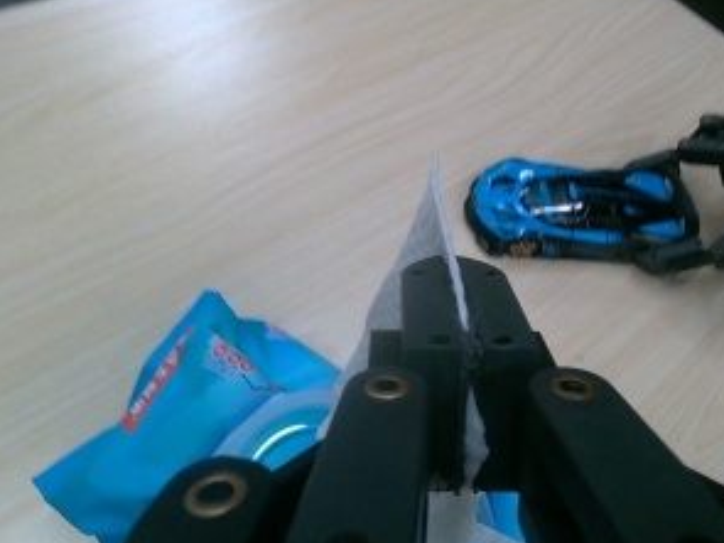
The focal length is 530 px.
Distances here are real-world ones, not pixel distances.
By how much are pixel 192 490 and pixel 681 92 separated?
1.739 feet

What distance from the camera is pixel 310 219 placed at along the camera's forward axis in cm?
34.4

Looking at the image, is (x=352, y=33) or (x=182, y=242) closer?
(x=182, y=242)

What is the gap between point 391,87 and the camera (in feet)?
1.355

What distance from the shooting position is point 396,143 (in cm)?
38.4

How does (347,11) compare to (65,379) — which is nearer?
(65,379)

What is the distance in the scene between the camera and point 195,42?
411 millimetres

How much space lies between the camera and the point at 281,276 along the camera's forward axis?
322 millimetres

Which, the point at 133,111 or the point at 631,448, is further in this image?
the point at 133,111

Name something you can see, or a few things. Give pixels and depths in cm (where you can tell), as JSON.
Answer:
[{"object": "pack", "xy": [187, 386], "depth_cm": 21.7}, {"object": "wipe", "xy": [425, 244]}]

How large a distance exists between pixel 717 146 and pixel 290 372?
31.4 centimetres

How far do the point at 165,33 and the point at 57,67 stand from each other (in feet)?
0.261

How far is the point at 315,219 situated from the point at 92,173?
0.466 ft

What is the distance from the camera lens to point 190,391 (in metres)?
0.215

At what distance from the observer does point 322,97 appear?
398 millimetres

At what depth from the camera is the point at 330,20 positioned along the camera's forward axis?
0.442m

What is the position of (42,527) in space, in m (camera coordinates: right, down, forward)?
(-0.143, 0.115, 0.248)

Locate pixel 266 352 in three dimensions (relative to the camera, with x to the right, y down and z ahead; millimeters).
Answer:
(-44, 38, 254)
